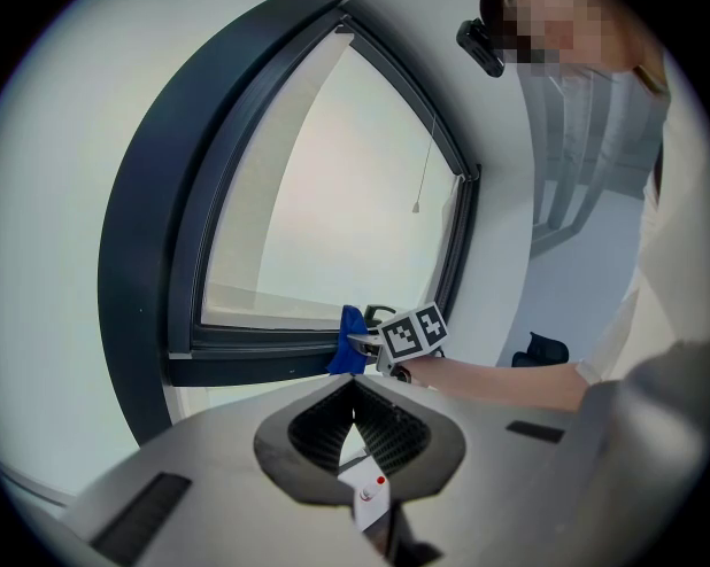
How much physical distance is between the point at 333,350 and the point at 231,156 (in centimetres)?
37.1

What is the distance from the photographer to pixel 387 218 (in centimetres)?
46.8

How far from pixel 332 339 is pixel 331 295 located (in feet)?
0.341

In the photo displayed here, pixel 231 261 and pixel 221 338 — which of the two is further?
pixel 231 261

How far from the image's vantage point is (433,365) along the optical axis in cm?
22.6

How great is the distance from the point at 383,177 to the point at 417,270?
1.157ft

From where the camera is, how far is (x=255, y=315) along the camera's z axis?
0.300m

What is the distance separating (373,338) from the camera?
30.7 centimetres

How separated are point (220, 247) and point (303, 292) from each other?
0.601 feet

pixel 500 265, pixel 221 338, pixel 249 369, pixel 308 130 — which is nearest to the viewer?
pixel 221 338

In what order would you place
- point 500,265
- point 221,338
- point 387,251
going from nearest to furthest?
point 221,338, point 387,251, point 500,265

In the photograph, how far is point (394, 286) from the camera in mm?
563

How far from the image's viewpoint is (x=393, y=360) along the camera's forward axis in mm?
248

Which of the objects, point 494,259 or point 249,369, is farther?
point 494,259

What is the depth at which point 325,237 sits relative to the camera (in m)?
0.363

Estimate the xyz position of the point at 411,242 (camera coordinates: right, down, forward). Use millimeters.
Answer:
(193, -139, 568)

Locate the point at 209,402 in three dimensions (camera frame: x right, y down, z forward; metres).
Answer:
(-0.307, 0.252, 0.254)

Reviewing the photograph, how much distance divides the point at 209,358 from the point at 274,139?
1.229 feet

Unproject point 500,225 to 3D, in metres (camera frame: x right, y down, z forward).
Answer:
(0.623, -0.252, 0.604)

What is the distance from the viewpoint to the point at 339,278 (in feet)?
1.355

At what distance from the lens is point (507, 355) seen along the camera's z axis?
59.4cm

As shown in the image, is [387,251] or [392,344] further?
[387,251]

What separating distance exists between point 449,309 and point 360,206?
0.593 m
